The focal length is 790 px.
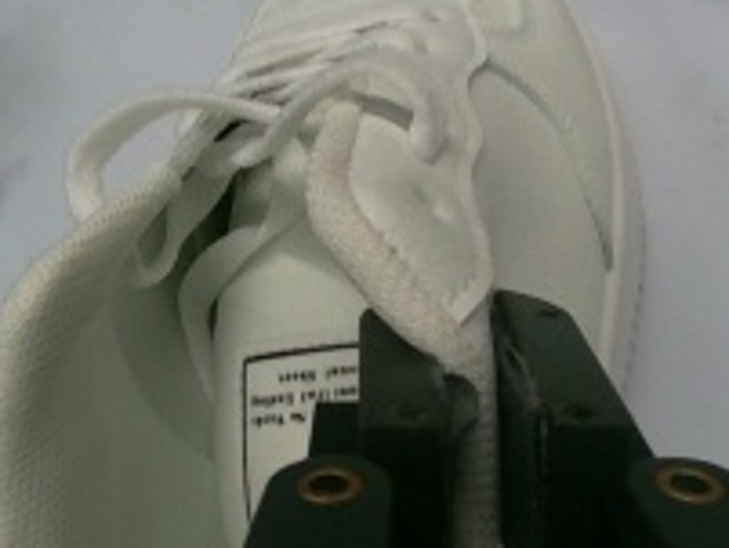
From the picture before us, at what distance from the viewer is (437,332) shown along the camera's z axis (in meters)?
0.095

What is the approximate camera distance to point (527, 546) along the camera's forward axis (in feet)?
0.260

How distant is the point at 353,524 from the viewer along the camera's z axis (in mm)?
65

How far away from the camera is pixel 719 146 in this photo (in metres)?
0.200

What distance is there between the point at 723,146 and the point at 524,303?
122mm

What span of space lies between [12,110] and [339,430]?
310 mm

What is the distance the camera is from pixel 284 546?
0.062 m

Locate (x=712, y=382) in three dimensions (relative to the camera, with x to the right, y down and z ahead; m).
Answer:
(0.079, 0.025, 0.175)

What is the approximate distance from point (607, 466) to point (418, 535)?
0.065 ft

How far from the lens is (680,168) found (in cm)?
20.2

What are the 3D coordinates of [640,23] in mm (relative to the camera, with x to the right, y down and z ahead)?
(79, -72, 227)

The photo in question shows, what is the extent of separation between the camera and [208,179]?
0.139 metres

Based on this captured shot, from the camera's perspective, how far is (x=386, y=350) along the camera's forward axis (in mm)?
94

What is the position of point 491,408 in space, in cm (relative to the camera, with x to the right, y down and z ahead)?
(1.5, 1.6, 9.2)

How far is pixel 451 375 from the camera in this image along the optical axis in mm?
93

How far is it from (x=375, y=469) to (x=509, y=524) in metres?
0.022

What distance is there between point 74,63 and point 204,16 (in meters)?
0.066

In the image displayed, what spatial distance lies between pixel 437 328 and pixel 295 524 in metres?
0.036
